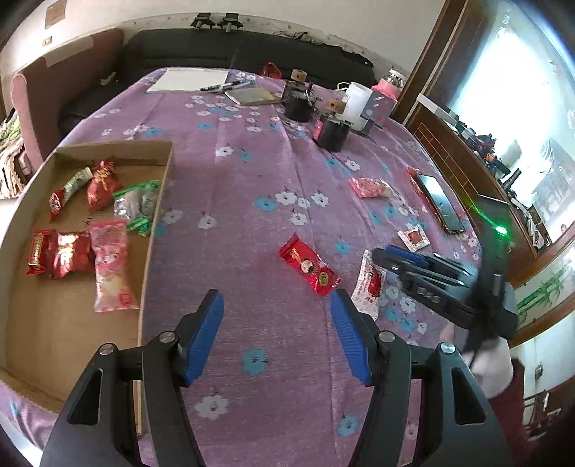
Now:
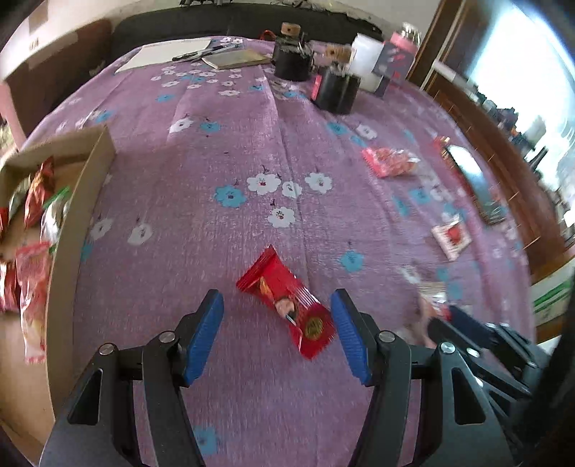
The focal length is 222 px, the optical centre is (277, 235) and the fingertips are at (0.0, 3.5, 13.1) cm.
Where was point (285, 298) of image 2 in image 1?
[307, 259]
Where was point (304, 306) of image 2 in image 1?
[318, 266]
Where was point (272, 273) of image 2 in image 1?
[298, 247]
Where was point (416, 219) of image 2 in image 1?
[386, 226]
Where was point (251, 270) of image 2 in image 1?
[284, 246]
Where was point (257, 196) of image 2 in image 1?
[282, 205]
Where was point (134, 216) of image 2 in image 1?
[200, 210]
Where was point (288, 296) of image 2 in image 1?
[309, 258]
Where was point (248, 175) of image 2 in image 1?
[275, 192]
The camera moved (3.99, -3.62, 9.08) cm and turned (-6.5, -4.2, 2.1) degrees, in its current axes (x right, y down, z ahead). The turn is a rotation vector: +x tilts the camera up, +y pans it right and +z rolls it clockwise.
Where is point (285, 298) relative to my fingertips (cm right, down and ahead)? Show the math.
Same point in image 1: (307, 259)
Lens distortion: small
Without the rotation = (307, 259) rotated by (6.5, 4.2, -2.1) degrees = (324, 232)
Parallax in y = 232 - 298 = -66 px
Pixels from centre = 232 - 235 = -3 px
Depth = (focal length × move down - pixels from centre × move ahead) / parallax = (222 × (-3.62) - (-3) × 9.08) / (-66) = (-803.64 - (-27.24)) / (-66) = -776.4 / (-66) = 11.8 cm
Right of the camera = (x - centre x) × depth / focal length = (285 - 277) × 11.8 / 222 = 0.4 cm
Down from the camera = (y - centre y) × depth / focal length = (298 - 235) × 11.8 / 222 = 3.3 cm
Offset = (right, down, depth) - fingertips = (0.4, 3.3, 11.8) - (0.0, 3.5, 13.1) = (0.4, -0.2, -1.3) cm
Would the fingertips close on that exact spot? yes
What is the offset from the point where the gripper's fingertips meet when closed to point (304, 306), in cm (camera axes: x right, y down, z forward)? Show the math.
Same point in image 1: (318, 266)
Lens distortion: small
Without the rotation = (318, 266) rotated by (6.5, 4.2, -2.1) degrees = (335, 239)
Parallax in y = 239 - 306 = -67 px
Pixels from centre = 239 - 235 = 4 px
Depth = (focal length × move down - pixels from centre × move ahead) / parallax = (222 × (-3.62) - 4 × 9.08) / (-67) = (-803.64 - 36.32) / (-67) = -839.96 / (-67) = 12.5 cm
Right of the camera ≈ 1.6 cm
Down from the camera ≈ 4.2 cm
Offset = (right, down, depth) - fingertips = (1.6, 4.2, 12.5) - (0.0, 3.5, 13.1) = (1.6, 0.7, -0.6) cm
Would the fingertips close on that exact spot? yes
